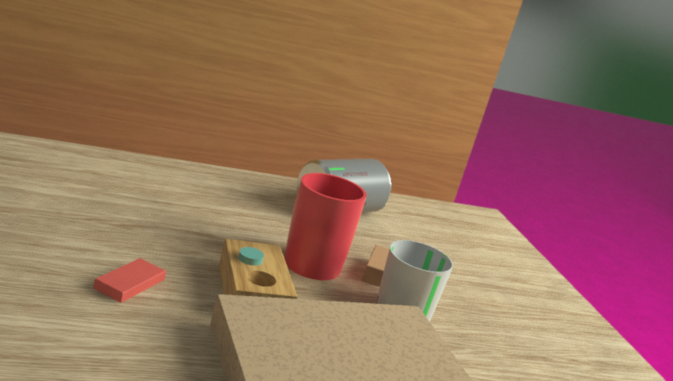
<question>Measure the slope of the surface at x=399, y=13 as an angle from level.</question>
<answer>90°</answer>
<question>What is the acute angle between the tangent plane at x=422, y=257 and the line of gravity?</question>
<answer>3°</answer>
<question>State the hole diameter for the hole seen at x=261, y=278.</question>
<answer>0.030 metres</answer>
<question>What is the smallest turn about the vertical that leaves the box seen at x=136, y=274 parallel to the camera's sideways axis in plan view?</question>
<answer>65°</answer>
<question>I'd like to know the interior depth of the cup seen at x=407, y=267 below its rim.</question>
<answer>0.063 metres</answer>
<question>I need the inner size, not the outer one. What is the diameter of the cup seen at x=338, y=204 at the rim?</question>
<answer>0.067 metres</answer>
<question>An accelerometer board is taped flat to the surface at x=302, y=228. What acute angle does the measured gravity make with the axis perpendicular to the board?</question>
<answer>88°</answer>
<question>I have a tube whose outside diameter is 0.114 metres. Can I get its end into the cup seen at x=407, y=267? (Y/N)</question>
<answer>N</answer>
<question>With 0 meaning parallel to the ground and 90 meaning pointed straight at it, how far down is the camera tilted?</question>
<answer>20°</answer>
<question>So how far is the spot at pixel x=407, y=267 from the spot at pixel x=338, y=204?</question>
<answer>0.097 metres</answer>
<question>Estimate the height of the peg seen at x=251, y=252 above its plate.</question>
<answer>0.007 metres</answer>
